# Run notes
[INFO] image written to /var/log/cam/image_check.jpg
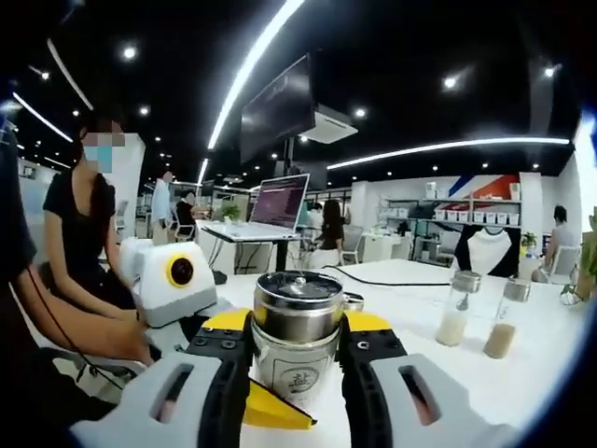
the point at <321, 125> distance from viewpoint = 295.8 cm
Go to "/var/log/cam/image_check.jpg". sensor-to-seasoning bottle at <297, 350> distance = 7.9 cm
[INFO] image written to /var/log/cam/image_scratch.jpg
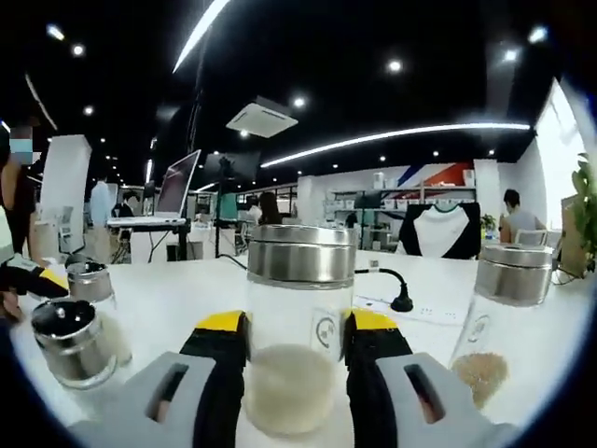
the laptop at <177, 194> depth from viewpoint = 58.6 cm
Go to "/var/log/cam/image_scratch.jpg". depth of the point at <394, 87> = 218.8 cm
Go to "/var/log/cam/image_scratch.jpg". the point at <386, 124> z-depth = 335.8 cm
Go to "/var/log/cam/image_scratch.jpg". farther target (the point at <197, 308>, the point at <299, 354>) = the point at <197, 308>
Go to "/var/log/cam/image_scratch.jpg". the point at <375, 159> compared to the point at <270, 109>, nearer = the point at <270, 109>
